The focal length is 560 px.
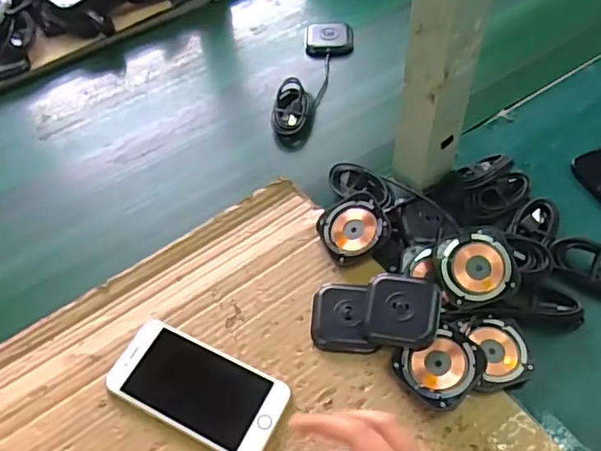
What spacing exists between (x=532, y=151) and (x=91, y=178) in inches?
18.14

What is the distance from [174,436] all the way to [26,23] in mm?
559

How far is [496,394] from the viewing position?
428 mm

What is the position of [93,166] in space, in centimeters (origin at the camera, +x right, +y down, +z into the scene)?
(-22.4, -6.4, 60.8)

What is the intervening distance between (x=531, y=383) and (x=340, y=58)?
441mm

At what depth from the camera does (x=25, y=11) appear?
2.334 ft

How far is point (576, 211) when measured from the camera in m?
0.530

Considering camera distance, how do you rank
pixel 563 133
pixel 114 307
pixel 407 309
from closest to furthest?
pixel 407 309, pixel 114 307, pixel 563 133

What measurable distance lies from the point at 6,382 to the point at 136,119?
12.56 inches

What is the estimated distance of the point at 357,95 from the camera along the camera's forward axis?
2.138ft

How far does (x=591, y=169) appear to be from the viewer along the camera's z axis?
54.7 cm

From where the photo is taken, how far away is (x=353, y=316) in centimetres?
45.6

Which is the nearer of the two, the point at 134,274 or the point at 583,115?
the point at 134,274

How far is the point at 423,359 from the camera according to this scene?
430 mm

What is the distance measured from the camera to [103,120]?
65.0 centimetres

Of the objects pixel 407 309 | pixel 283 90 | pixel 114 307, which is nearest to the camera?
pixel 407 309

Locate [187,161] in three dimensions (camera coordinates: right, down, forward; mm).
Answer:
(-123, -69, 608)

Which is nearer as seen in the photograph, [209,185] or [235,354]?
[235,354]

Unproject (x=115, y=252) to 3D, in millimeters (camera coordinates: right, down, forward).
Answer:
(-184, 27, 559)

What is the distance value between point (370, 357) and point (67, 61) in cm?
54.2

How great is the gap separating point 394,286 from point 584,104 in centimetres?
33.6

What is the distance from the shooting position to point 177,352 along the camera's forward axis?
0.450 m
